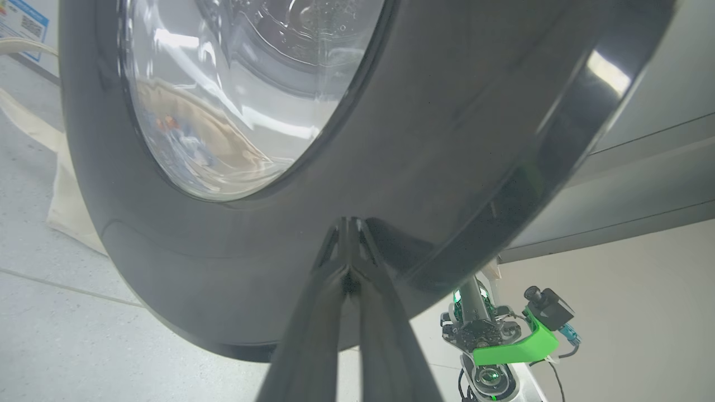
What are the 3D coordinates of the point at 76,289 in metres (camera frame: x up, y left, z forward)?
(-0.155, 0.462, 0.430)

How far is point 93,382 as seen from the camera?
407mm

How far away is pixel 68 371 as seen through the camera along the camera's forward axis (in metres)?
0.389

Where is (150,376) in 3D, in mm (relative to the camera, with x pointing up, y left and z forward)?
(-321, 367, 469)

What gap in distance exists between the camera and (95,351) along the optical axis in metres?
0.422

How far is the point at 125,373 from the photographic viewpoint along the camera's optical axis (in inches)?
17.45

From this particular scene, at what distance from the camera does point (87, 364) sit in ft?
1.343

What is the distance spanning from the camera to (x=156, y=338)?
1.628 feet

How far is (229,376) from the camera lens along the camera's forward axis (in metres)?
0.574

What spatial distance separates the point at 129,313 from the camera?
0.477 m

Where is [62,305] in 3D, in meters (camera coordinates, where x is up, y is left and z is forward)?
(-0.175, 0.467, 0.409)

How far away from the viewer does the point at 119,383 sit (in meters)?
0.432
